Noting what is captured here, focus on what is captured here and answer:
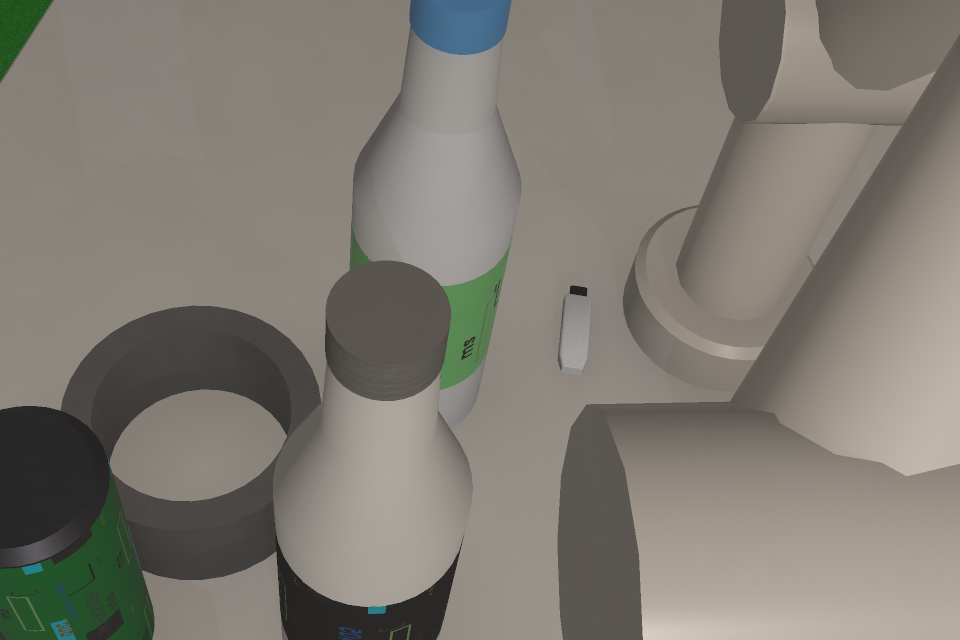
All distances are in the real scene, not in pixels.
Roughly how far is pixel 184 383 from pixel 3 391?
77mm

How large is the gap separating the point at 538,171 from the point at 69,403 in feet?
0.872

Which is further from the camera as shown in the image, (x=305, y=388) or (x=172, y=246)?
(x=172, y=246)

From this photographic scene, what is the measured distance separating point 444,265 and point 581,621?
216mm

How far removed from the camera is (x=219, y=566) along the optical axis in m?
0.486

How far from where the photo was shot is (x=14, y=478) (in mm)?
366

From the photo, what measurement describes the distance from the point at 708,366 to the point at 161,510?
9.56 inches

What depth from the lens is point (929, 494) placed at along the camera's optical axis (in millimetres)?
204

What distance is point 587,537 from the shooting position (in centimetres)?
22.8

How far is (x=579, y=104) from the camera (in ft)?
2.167

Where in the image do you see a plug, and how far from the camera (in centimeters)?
[575,331], 57.0 centimeters

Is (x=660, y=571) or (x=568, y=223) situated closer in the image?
(x=660, y=571)

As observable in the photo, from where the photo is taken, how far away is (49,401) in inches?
20.85

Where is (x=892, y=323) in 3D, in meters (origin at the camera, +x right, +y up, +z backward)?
(0.071, -0.001, -0.213)

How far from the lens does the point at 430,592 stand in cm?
38.6

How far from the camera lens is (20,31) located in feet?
5.093

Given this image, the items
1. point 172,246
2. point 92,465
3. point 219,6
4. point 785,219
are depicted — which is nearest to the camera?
point 92,465

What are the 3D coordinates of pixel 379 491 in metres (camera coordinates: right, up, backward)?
(-0.027, -0.046, -0.336)
